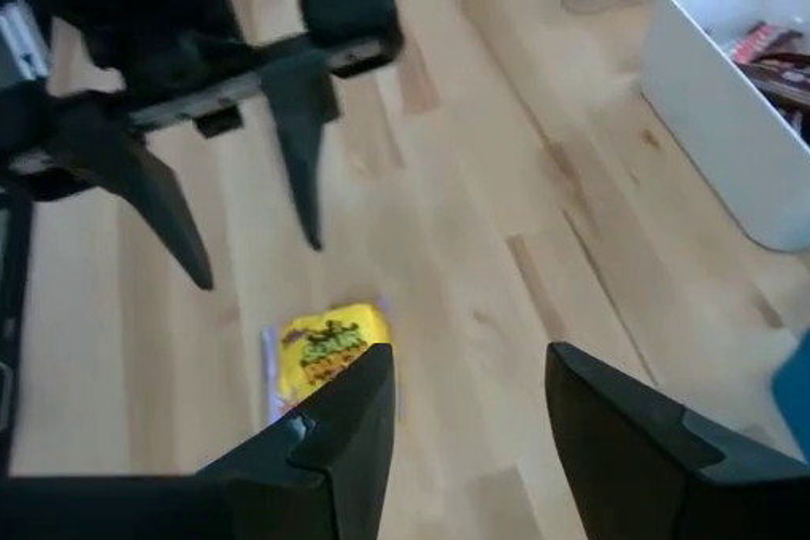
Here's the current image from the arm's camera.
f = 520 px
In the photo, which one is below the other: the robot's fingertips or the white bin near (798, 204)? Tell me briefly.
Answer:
In the photo, the robot's fingertips are below the white bin near (798, 204).
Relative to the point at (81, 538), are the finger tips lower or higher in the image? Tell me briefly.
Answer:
The finger tips are higher in the image.
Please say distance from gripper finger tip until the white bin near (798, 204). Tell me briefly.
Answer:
Approximately 25.8 centimeters.
